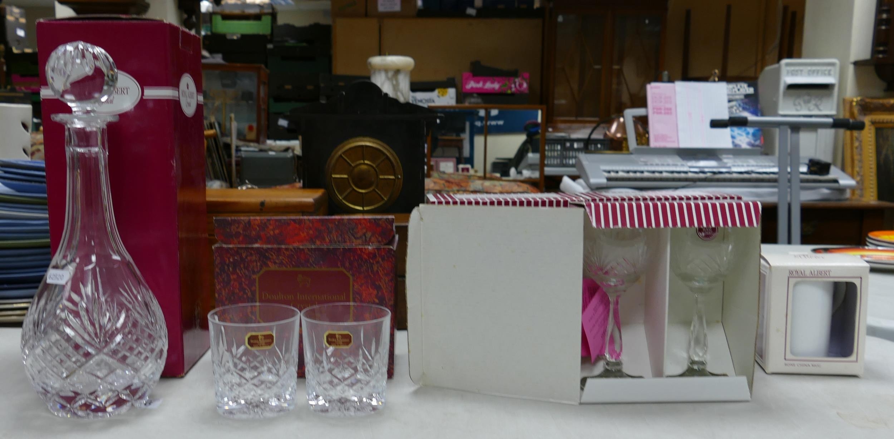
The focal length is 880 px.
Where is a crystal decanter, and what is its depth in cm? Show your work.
Position in the image: (91, 269)
Endpoints: (80, 41), (97, 417)
Size in the image = √((97 - 80)² + (417 - 41)²) = 376 px
Actual size ≈ 31.4 cm
Depth = focal length · actual size / size in the image = 880 · 31.4 / 376 = 73.5 cm
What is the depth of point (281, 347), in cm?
74.0
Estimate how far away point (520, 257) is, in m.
0.77
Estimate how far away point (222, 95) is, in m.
2.80
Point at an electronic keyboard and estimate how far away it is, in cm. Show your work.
Position in the image: (694, 172)
Endpoints: (576, 167), (855, 183)
Size in the image = √((855 - 576)² + (183 - 167)²) = 279 px
Actual size ≈ 88.9 cm
Depth = focal length · actual size / size in the image = 880 · 88.9 / 279 = 280.4 cm
